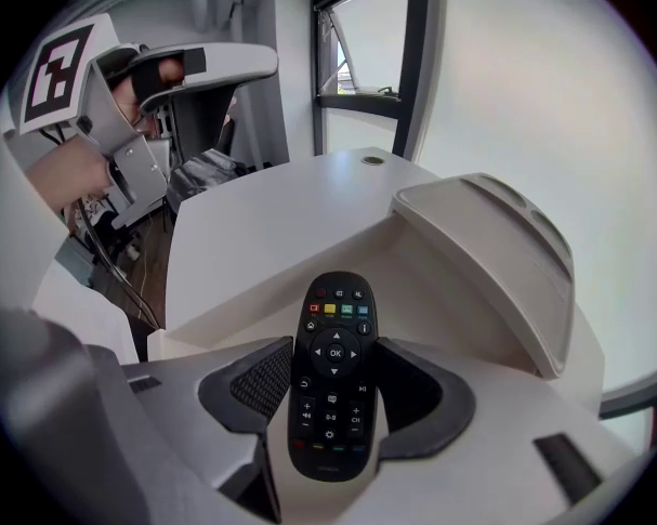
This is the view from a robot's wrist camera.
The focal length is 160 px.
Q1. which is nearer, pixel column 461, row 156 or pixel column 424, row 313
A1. Pixel column 424, row 313.

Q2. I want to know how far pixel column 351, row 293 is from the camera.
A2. About 0.114 m.

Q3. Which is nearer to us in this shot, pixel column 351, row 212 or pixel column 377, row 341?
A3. Pixel column 377, row 341.

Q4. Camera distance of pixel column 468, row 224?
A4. About 0.111 m.

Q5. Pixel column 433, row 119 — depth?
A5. About 0.486 m.

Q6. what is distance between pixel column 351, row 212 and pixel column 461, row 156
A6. About 0.655 m.

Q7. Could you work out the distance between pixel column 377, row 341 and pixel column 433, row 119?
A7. About 0.880 m.

